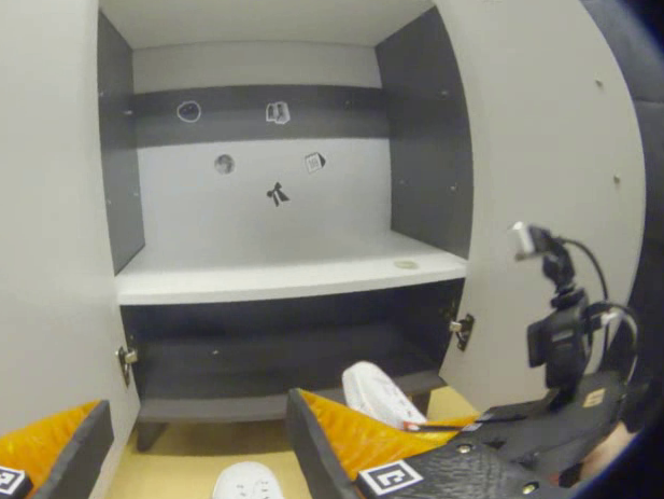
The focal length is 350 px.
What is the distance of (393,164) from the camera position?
1.734ft

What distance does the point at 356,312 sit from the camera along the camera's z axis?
60.3cm

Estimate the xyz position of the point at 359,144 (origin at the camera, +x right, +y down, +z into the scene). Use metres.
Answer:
(0.052, -0.178, 0.515)

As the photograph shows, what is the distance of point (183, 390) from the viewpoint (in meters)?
0.377

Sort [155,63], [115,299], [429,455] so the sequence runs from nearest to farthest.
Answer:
[429,455] < [115,299] < [155,63]

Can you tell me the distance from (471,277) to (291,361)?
0.277m

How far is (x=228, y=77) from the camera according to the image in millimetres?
429

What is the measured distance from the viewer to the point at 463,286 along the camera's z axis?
40.0 centimetres

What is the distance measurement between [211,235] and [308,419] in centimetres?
39.7

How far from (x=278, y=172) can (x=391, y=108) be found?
0.219 m

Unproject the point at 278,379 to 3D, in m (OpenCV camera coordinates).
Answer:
(-0.059, 0.197, 0.429)

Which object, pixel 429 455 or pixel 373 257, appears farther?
pixel 373 257

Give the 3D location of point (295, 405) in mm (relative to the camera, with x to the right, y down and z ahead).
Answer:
(-10, 75, 134)

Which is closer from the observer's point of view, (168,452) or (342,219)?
(168,452)

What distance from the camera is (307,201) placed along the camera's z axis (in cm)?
50.5

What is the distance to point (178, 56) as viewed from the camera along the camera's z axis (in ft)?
1.302

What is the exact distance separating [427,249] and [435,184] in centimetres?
9.3

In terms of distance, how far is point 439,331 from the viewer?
0.450 meters

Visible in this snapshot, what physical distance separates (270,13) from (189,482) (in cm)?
69.3

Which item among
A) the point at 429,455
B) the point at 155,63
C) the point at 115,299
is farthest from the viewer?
the point at 155,63

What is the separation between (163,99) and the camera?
403 millimetres

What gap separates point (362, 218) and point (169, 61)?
39.8 centimetres
